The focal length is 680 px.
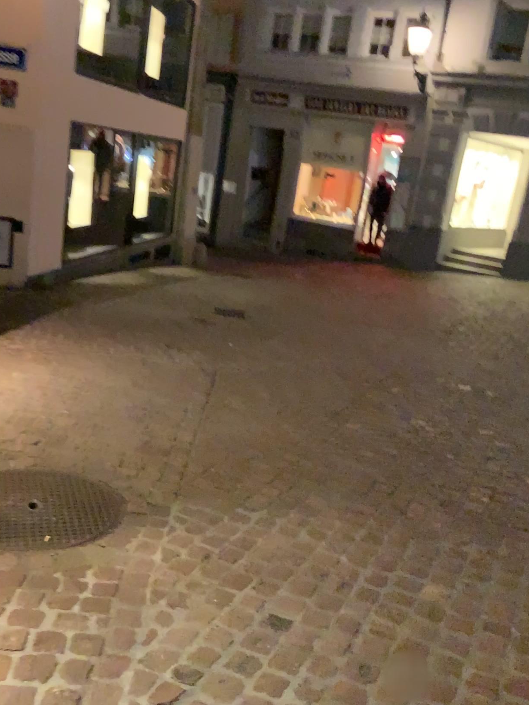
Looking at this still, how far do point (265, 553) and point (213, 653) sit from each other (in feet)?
1.94

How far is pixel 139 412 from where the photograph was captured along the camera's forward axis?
396cm

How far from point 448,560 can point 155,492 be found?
4.09 ft

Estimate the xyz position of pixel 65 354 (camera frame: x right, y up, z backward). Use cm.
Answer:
(-145, -1, -493)

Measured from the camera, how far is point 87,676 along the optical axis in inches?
72.2

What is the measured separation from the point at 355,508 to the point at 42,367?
2.52 m

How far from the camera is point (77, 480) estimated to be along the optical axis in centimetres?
301

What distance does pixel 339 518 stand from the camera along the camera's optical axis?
9.32 feet

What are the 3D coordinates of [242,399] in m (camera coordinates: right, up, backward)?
(-0.14, -0.30, -4.41)

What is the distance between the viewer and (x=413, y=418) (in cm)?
419

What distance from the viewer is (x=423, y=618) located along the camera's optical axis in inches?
85.5

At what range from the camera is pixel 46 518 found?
2636mm

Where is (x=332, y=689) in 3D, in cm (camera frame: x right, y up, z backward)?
(18, -89, -186)

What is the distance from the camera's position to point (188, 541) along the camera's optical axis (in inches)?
102

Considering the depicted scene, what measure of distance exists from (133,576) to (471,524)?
4.54 feet

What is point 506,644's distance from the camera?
6.80ft

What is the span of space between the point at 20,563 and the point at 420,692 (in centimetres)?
132
